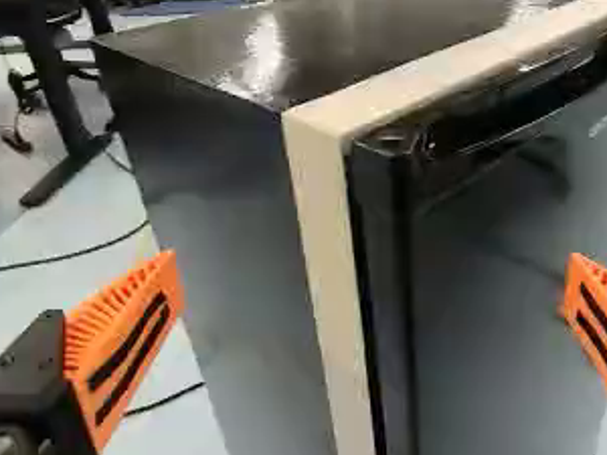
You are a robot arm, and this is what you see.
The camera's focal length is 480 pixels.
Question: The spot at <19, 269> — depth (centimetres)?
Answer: Its depth is about 159.2 cm.

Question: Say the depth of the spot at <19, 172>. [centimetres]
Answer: Its depth is about 222.4 cm.

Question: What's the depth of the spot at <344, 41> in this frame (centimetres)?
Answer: Looks like 36.2 cm.

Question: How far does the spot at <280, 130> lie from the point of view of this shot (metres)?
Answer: Roughly 0.266 m.

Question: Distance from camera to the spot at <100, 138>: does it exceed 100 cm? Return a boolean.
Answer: True

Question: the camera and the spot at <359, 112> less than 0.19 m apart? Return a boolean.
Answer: False

